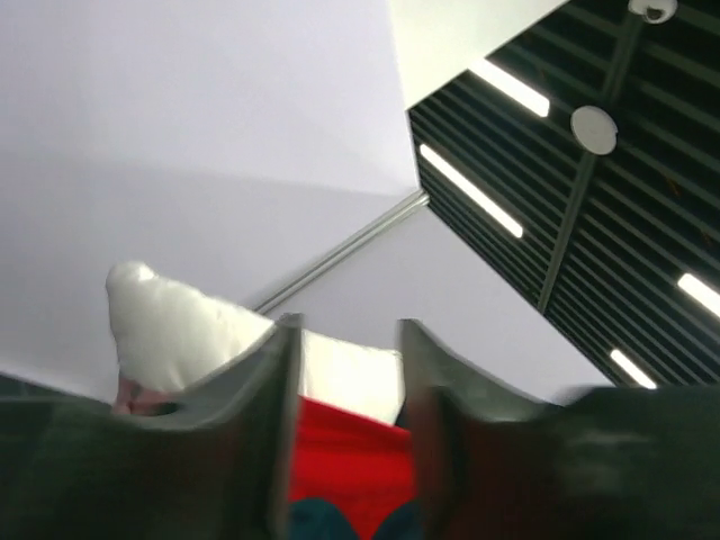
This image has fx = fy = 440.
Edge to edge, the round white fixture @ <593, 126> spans 21 cm.
